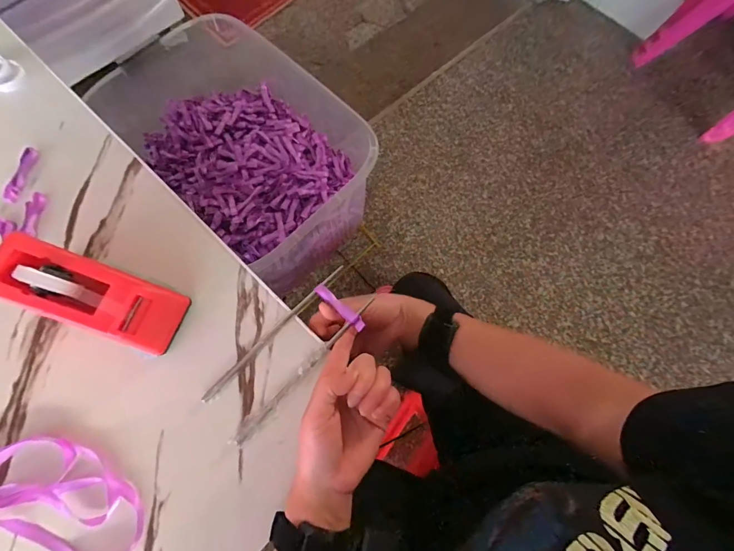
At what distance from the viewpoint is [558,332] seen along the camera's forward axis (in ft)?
3.49

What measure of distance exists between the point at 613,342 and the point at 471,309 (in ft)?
1.36

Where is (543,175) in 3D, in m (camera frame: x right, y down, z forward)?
(0.620, -0.350, 1.240)

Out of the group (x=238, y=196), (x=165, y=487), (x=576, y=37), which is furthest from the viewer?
(x=576, y=37)

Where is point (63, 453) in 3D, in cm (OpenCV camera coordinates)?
(-27.2, 15.9, 31.6)

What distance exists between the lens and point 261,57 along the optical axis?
72.7cm

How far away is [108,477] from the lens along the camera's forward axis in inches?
12.17

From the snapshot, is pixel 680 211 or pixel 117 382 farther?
pixel 680 211

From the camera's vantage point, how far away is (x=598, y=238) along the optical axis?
1.17 meters

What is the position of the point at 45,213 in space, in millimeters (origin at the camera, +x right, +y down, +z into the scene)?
(-357, -69, 392)

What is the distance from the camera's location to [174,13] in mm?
1302

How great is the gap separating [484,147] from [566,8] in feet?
2.42

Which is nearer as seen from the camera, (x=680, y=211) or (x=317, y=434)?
(x=317, y=434)

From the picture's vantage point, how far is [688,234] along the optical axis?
114.5 cm

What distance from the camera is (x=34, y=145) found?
1.362ft

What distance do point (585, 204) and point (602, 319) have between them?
0.40 meters

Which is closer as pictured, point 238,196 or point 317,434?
point 317,434

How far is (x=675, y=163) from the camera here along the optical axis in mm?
1204

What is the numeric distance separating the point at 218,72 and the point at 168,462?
0.73 metres

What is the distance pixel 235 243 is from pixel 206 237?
9.22 inches

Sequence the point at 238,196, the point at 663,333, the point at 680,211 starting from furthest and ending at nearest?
the point at 680,211
the point at 663,333
the point at 238,196

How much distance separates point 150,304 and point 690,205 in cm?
153.0

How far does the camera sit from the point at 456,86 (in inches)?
54.40
